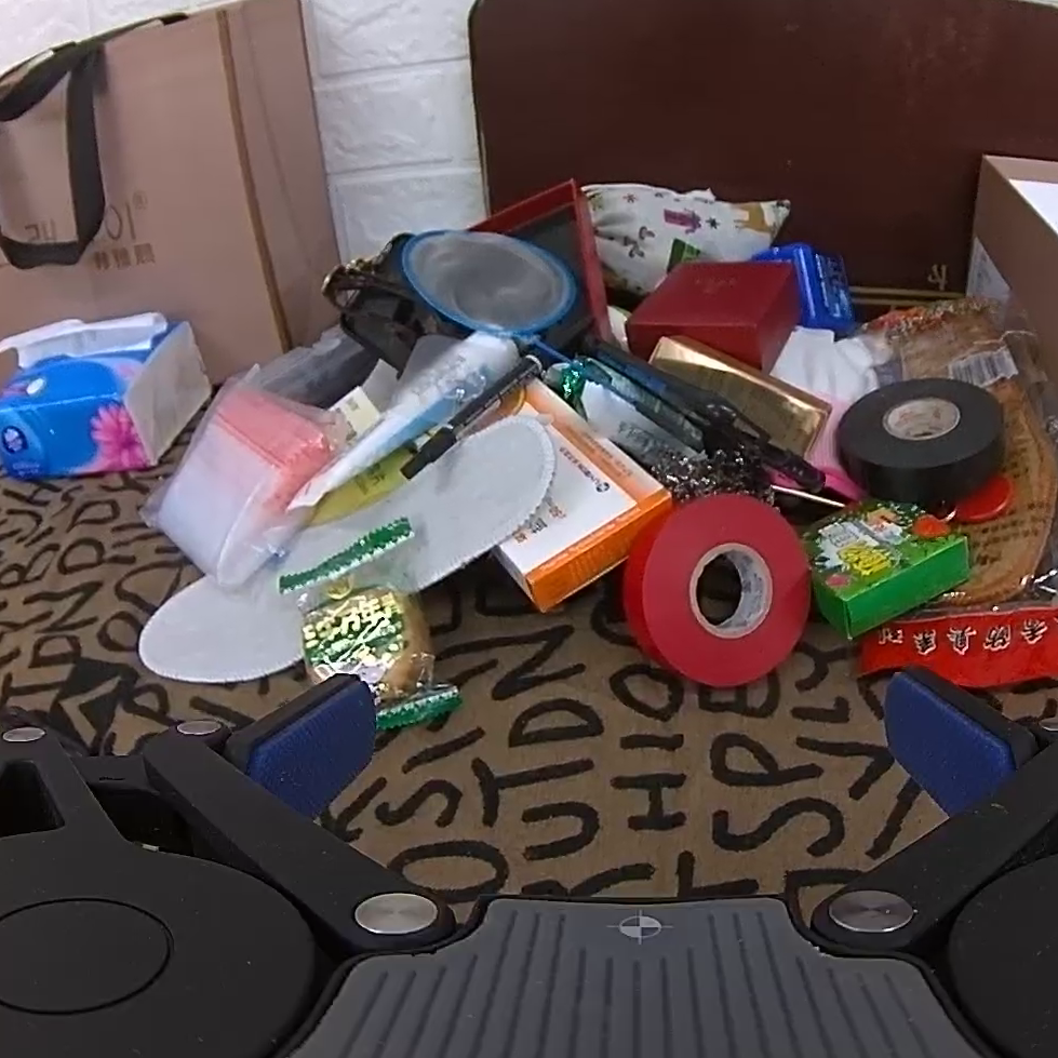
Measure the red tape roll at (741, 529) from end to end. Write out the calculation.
True size: about 7.1 cm
Edges: (716, 495), (716, 686)
Size in the image = 686 - 495 = 191 px
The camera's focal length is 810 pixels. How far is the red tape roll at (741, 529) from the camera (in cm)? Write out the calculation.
Distance from the camera = focal length * true size / size in the image = 810 * 7.1 / 191 = 30.1 cm
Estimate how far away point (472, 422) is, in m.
0.34
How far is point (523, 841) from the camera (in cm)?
25.0
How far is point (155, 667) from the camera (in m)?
0.31
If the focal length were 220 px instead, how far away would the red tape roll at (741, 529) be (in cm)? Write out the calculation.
Distance from the camera = focal length * true size / size in the image = 220 * 7.1 / 191 = 8.2 cm
